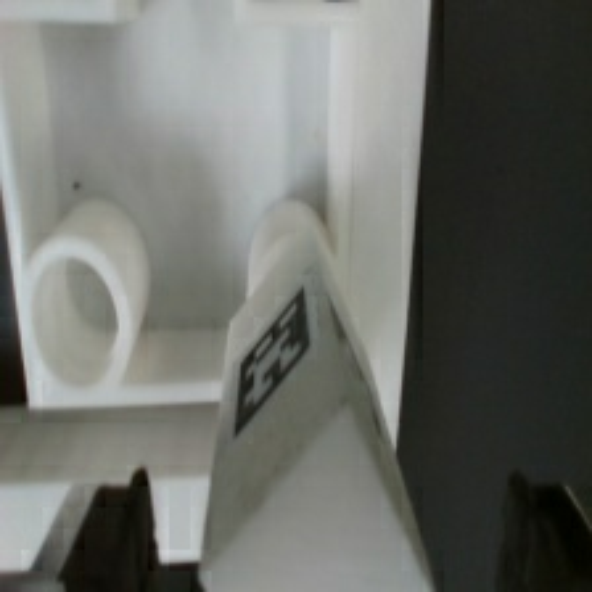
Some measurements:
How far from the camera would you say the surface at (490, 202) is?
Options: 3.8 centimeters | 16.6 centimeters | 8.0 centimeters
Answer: 16.6 centimeters
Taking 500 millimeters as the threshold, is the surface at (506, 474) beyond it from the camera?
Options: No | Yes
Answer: No
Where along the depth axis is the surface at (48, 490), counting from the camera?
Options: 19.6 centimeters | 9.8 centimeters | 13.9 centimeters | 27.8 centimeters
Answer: 13.9 centimeters
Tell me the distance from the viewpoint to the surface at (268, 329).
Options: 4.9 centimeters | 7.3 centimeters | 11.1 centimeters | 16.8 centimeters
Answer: 11.1 centimeters
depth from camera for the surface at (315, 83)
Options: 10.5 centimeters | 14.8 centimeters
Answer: 14.8 centimeters
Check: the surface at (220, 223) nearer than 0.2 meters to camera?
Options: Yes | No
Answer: Yes
